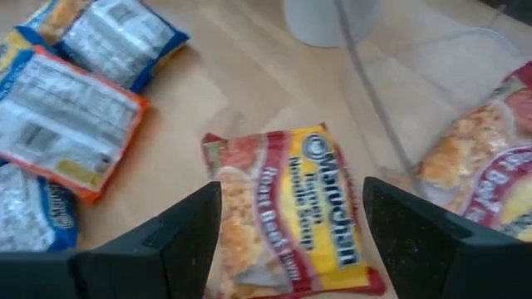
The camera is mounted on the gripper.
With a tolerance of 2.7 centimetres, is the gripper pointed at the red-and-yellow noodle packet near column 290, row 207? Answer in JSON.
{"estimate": false}

